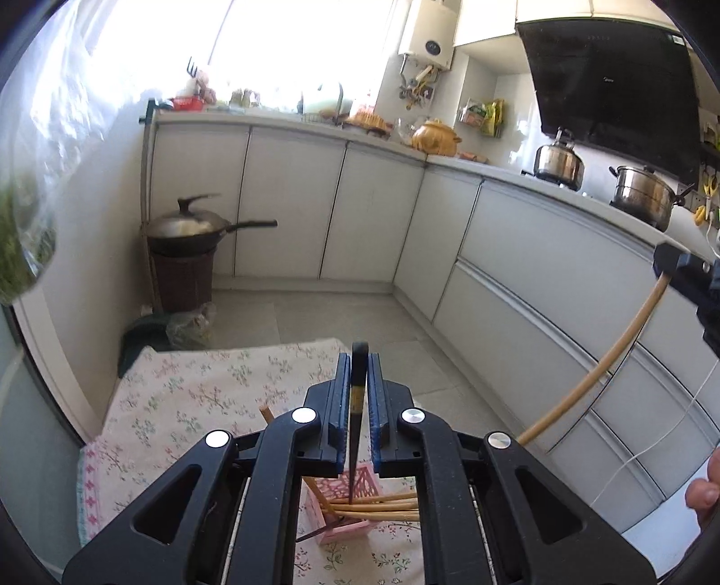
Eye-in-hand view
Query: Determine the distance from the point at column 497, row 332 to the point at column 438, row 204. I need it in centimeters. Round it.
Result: 61 cm
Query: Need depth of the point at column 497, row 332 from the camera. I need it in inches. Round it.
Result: 34 in
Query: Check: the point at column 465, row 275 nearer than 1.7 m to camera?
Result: Yes
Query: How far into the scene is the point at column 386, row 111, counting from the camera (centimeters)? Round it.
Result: 149 cm
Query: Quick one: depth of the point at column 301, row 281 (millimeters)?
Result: 1311 mm
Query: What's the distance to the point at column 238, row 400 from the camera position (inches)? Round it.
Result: 16 in
